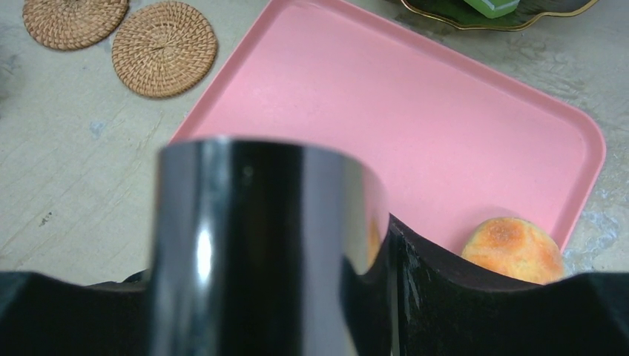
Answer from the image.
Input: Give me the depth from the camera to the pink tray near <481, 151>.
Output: 0.258 m
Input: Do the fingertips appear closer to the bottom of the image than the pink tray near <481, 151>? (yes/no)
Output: yes
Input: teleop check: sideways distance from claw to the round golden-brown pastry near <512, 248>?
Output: right by 0.127 m
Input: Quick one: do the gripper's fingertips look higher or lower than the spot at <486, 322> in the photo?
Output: higher
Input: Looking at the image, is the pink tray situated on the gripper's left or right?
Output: right
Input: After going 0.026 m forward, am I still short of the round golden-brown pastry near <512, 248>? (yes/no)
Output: no
